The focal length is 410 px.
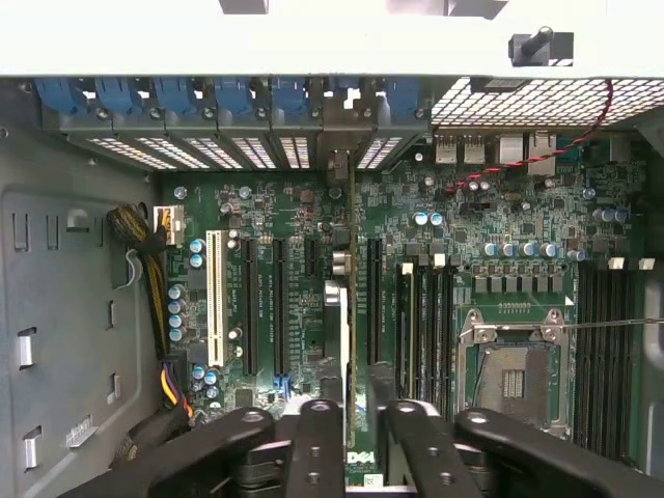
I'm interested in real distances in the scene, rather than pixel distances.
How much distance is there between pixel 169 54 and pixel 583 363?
30.2cm

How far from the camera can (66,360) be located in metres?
0.173

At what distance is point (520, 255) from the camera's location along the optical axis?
27.3 cm

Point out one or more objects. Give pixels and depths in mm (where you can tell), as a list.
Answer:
- CPU socket [516,378]: 276 mm
- gpu [352,321]

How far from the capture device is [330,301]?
20.0cm

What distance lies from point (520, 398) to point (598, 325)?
0.238ft

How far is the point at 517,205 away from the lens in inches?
10.63

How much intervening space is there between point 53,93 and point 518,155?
0.762ft

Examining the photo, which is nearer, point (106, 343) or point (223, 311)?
point (106, 343)

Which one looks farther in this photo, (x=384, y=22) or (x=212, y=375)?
(x=212, y=375)

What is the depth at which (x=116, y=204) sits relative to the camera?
0.216 meters

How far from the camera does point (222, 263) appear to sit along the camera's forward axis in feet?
0.843

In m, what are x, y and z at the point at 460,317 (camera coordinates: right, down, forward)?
(0.087, 0.043, 0.274)

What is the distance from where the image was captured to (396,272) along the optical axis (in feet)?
0.887

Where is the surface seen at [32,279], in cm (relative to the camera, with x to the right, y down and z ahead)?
(-11.2, 1.0, 15.2)

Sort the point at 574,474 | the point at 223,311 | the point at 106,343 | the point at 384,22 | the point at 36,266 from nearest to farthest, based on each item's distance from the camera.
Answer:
the point at 574,474
the point at 384,22
the point at 36,266
the point at 106,343
the point at 223,311

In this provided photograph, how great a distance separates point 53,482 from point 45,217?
0.351ft

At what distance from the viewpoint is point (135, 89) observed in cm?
14.7
